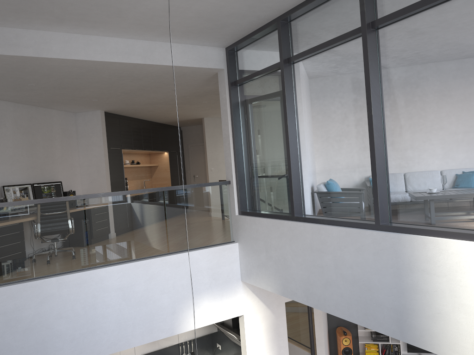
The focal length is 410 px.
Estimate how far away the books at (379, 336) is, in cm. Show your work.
Opposite edges: (370, 336), (389, 336)
Physical size ≈ 37.8 cm
Size in the image = 389 − 370 = 19 px
Distance = focal length × physical size / size in the image = 410 × 37.8 / 19 = 815.7 cm
